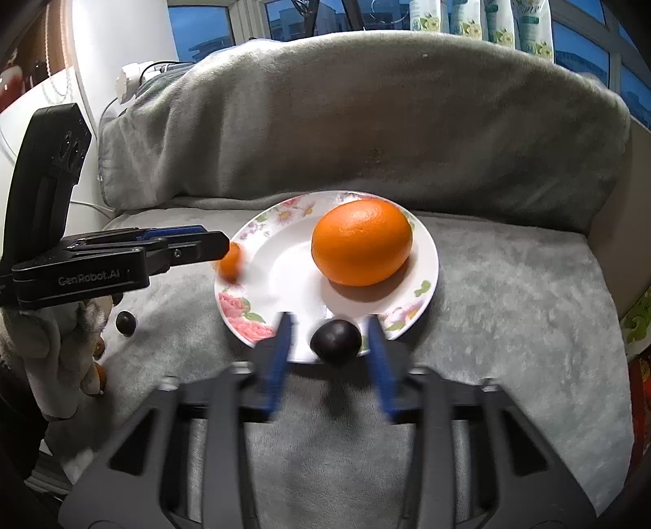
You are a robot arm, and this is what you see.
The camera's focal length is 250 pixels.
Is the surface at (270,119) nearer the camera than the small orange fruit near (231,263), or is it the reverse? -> the small orange fruit near (231,263)
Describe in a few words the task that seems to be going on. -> moving fruit with grippers
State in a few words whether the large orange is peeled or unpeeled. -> whole and unpeeled
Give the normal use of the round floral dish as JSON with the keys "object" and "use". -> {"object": "plate", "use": "serving or holding food"}
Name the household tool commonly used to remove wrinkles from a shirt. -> a clothes iron
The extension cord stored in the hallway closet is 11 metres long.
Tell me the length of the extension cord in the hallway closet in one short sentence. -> The extension cord is 11 metres long.
